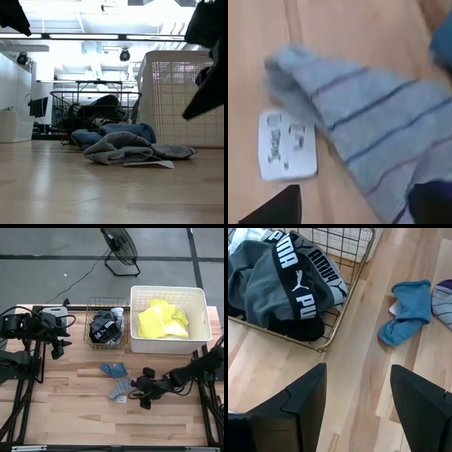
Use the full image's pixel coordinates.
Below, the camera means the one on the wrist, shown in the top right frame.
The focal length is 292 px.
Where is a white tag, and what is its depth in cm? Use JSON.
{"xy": [287, 145], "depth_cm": 18.3}
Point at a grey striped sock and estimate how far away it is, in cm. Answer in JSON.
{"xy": [390, 141], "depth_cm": 16.1}
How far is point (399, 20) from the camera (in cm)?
21.8
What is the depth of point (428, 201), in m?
0.091
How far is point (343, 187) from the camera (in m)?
0.171
